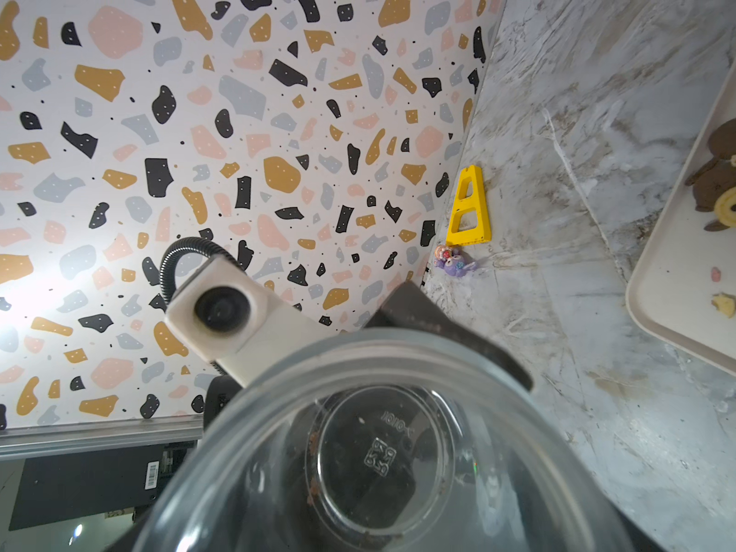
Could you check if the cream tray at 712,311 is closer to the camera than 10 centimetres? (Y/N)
N
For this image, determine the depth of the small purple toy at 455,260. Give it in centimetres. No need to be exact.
52 centimetres, roughly.
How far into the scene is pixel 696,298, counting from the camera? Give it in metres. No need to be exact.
Close to 0.25 metres.
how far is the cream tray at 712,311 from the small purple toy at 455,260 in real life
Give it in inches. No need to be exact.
Roughly 12 inches in a straight line.
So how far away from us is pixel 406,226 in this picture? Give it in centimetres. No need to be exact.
Depth: 67 centimetres.
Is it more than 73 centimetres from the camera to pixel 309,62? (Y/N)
N
